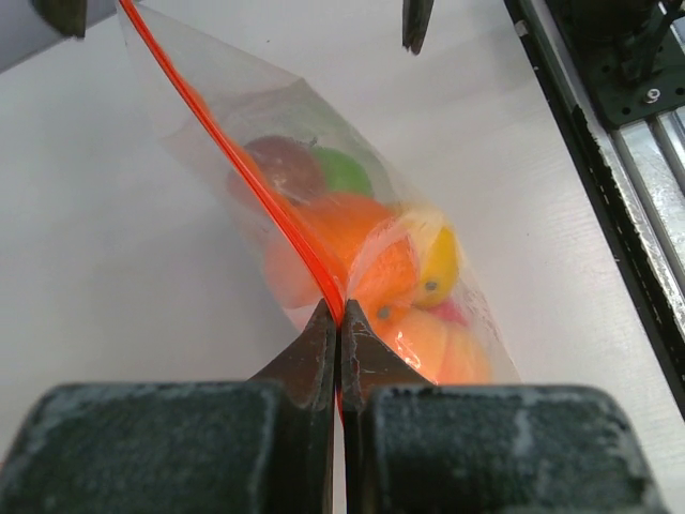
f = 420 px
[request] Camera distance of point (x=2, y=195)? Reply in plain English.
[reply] About 497 millimetres.
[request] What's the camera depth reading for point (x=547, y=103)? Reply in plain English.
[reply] I'd say 357 millimetres.
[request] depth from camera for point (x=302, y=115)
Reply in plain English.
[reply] 406 millimetres from the camera.
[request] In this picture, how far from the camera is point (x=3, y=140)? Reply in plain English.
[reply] That's 509 millimetres.
